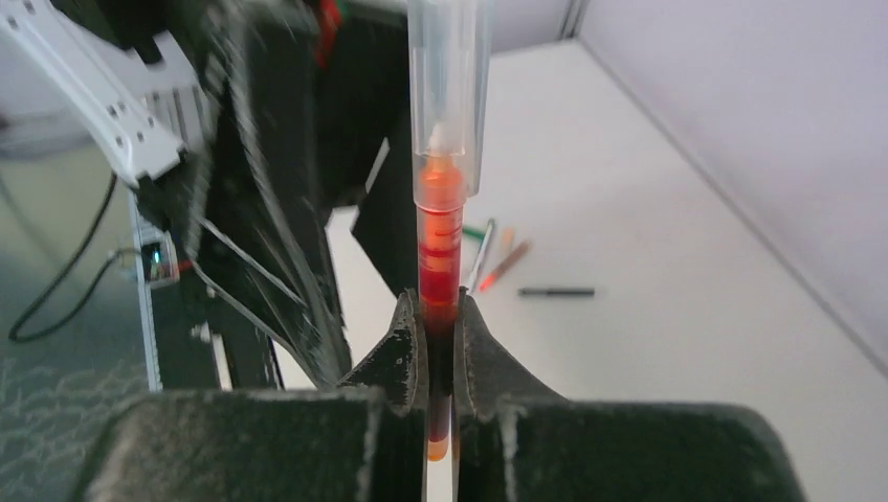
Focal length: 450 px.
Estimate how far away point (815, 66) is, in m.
0.576
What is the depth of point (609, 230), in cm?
66.9
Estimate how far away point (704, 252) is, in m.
0.666
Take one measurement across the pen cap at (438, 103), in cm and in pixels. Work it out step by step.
Real size ≈ 1.4 cm
Edge pixels: (412, 103), (483, 103)
Apparent size = 483 - 412 = 71 px
